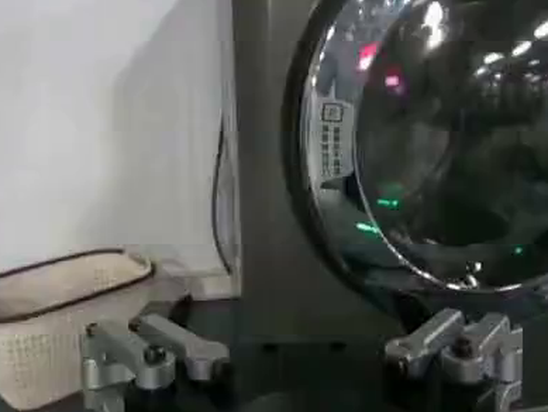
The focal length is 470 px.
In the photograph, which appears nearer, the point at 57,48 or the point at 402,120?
the point at 402,120

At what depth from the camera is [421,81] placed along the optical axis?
2.145ft

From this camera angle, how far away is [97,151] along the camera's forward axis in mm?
1247

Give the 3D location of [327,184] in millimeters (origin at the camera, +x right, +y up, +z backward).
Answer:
(66, 27, -576)

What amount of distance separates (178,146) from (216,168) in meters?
0.121

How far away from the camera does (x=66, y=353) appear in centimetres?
90.2

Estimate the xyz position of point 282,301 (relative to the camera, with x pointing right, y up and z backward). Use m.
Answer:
(0.012, -0.133, -0.657)

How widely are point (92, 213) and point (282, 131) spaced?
84.2cm

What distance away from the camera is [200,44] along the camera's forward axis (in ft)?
4.079

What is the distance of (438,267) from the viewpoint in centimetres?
65.3

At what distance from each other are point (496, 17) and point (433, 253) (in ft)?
1.139

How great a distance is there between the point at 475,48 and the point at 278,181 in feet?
1.109

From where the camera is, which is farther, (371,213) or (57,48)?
(57,48)

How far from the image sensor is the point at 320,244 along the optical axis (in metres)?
0.605

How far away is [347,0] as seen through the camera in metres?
0.567

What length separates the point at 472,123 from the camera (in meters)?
0.672

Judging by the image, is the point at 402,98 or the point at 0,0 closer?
the point at 402,98

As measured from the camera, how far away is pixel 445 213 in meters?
0.690

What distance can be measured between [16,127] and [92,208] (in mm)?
282

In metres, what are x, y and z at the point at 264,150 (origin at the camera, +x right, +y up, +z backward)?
(-0.013, 0.075, -0.625)

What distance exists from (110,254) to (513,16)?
0.989 meters
